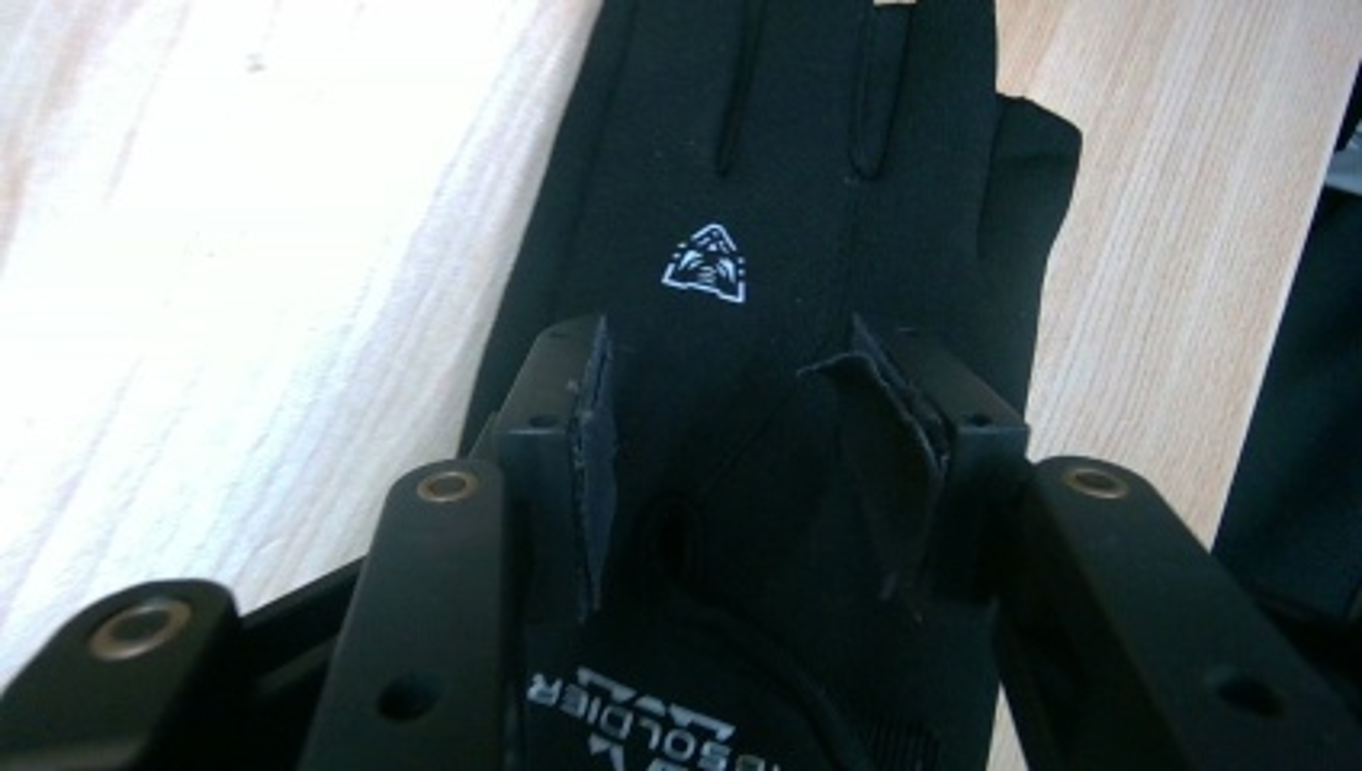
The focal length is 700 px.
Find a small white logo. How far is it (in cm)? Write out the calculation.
Position in the image: (708, 265)
Endpoints: (676, 252), (744, 268)
Span in the image = √((744 − 676)² + (268 − 252)²) = 70 px
Physical span ≈ 1.2 cm
Depth = focal length × physical span ÷ span in the image = 700 × 1.2 ÷ 70 = 12.0 cm
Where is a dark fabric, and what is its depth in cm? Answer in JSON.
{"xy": [801, 181], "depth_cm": 12.5}
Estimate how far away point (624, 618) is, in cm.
10.3
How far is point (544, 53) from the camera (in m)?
0.150
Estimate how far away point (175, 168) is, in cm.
13.5
